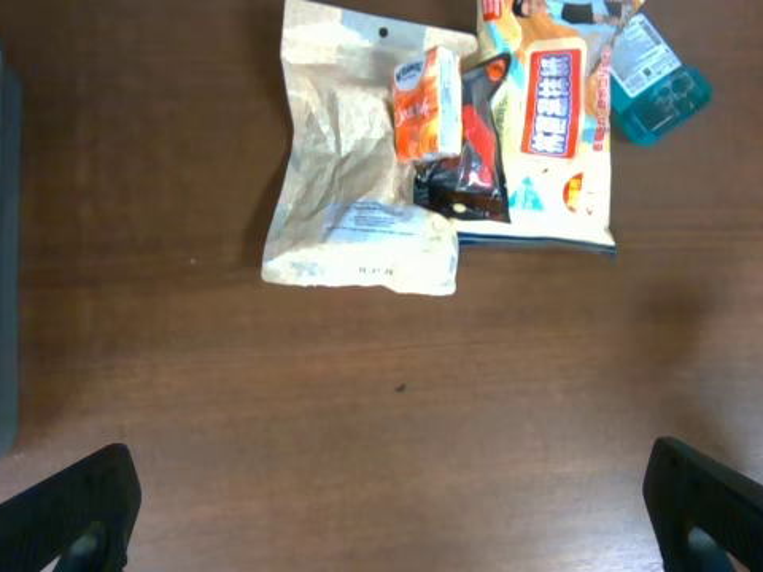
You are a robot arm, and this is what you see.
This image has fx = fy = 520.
> How far should the hand move laterally to line up with the orange snack bag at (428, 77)?
Right: 2.4 cm.
> In gripper-forward terms, how far away is the orange snack bag from the tips?
Roughly 32.7 cm.
> In the gripper's frame, where vertically is the orange snack bag compared with the gripper's line of pointing?
Up: 4.5 cm.
